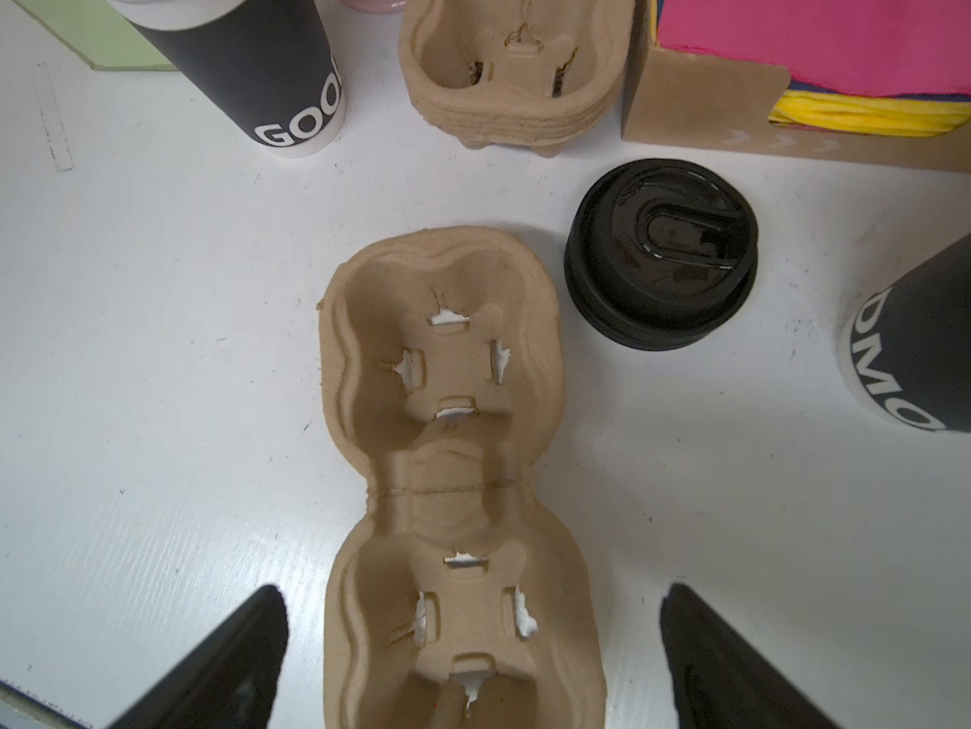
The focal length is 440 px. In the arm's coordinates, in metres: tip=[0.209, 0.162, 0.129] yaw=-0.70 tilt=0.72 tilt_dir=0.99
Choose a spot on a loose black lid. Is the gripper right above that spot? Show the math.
Loose black lid: at (662, 253)
Where the gripper would land: (487, 558)
Gap right in the image ~ 0.080 m
Gap up in the image ~ 0.122 m
Image right, in the arm's axes = (cos(yaw), sin(yaw)) = (cos(-0.70), sin(-0.70)) = (0.765, -0.644)
Image up, in the arm's axes = (-sin(yaw), cos(yaw)) = (0.644, 0.765)
Move = gap right * image right + gap up * image up = 0.080 * (0.765, -0.644) + 0.122 * (0.644, 0.765) = (0.140, 0.042) m
Goal = tip + move = (0.209, 0.162) + (0.140, 0.042) = (0.349, 0.204) m
Distance to move = sqrt(0.140**2 + 0.042**2) = 0.146 m
Lined up (within 0.02 m)? 0.146 >= 0.02, so no
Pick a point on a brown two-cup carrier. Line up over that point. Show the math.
Brown two-cup carrier: at (443, 360)
Where the gripper would land: (487, 558)
Gap right in the image ~ -0.025 m
Gap up in the image ~ 0.087 m
Image right, in the arm's axes = (cos(yaw), sin(yaw)) = (cos(-0.70), sin(-0.70)) = (0.765, -0.644)
Image up, in the arm's axes = (-sin(yaw), cos(yaw)) = (0.644, 0.765)
Move = gap right * image right + gap up * image up = -0.025 * (0.765, -0.644) + 0.087 * (0.644, 0.765) = (0.037, 0.083) m
Goal = tip + move = (0.209, 0.162) + (0.037, 0.083) = (0.246, 0.245) m
Distance to move = sqrt(0.037**2 + 0.083**2) = 0.091 m
Already lined up (within 0.02 m)? 0.091 >= 0.02, so no
